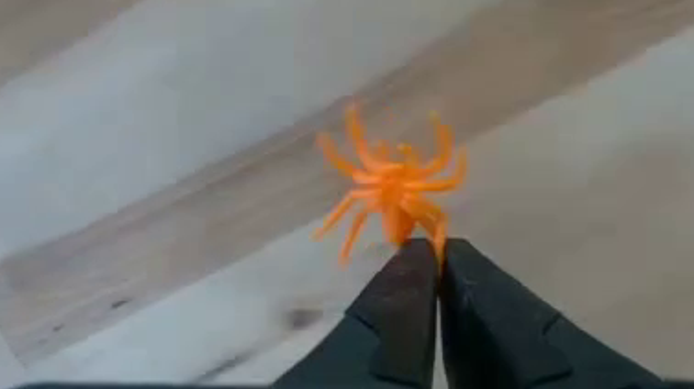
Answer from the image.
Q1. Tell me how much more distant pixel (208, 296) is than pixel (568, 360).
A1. 7 centimeters.

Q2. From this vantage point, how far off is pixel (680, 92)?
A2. 11 centimeters.

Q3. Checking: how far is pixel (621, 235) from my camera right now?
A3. 12 centimeters.

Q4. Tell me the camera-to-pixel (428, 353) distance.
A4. 7 centimeters.

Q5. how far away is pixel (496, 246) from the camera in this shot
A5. 12 centimeters.

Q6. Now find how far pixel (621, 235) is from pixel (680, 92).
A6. 3 centimeters.

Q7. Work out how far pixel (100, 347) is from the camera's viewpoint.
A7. 14 centimeters.

